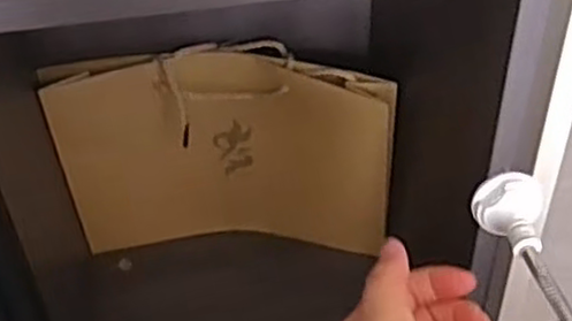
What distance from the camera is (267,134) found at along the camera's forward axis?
0.77 metres

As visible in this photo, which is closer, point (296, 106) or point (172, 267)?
point (296, 106)

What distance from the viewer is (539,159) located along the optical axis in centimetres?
48.4

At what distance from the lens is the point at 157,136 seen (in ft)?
2.53

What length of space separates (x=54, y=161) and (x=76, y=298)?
0.15m

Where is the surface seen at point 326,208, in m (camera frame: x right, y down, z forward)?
(0.040, 0.048, 0.799)

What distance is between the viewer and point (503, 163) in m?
0.49

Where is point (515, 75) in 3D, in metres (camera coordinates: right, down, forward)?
(0.133, -0.050, 0.460)

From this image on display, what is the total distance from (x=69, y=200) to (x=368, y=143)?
0.29m

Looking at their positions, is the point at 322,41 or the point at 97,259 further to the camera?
the point at 97,259

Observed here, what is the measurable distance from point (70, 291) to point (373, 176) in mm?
319

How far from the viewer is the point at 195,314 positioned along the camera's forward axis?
35.36 inches

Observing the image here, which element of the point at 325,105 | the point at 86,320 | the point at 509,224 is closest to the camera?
the point at 509,224

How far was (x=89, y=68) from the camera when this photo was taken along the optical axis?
69.8 centimetres

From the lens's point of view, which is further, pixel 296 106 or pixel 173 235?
pixel 173 235

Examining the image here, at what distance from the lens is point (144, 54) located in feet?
2.32

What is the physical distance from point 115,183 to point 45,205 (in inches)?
2.63

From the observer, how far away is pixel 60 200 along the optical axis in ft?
2.56

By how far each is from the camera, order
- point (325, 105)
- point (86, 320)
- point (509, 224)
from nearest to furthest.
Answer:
point (509, 224) < point (325, 105) < point (86, 320)

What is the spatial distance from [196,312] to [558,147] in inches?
20.74

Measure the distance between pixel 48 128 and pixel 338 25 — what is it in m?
0.27

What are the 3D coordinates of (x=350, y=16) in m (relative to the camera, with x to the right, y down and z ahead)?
(0.060, -0.132, 0.742)

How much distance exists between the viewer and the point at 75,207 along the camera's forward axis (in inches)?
31.34
